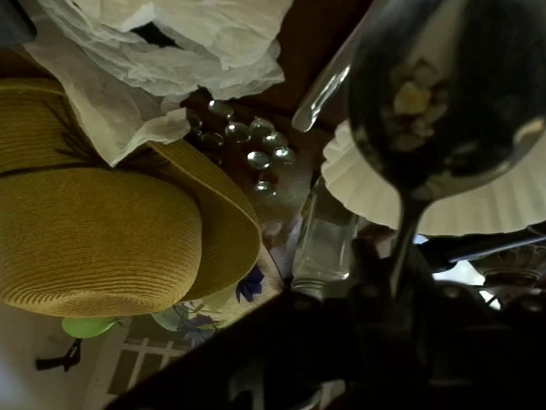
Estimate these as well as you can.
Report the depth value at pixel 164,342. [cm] 203.8 cm
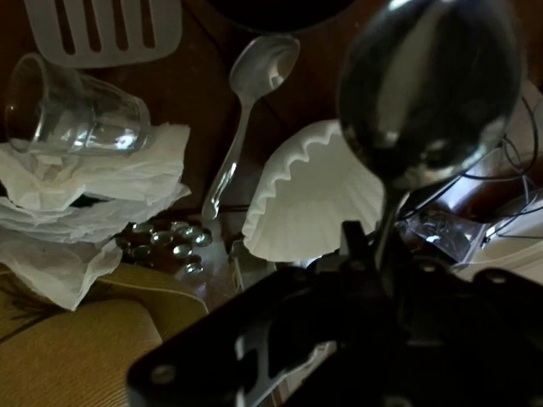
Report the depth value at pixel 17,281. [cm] 36.1 cm
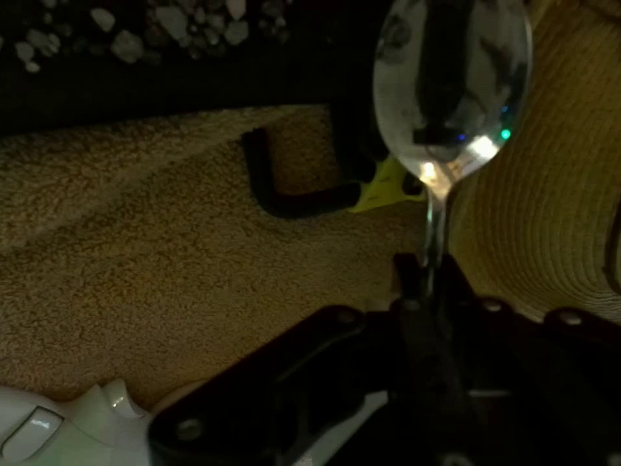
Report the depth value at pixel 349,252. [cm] 26.9 cm
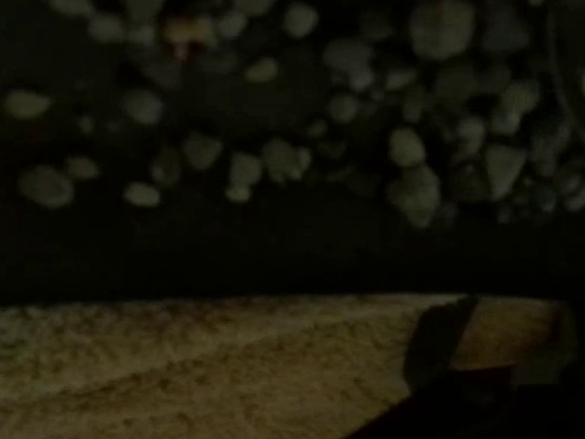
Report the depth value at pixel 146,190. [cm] 13.1 cm
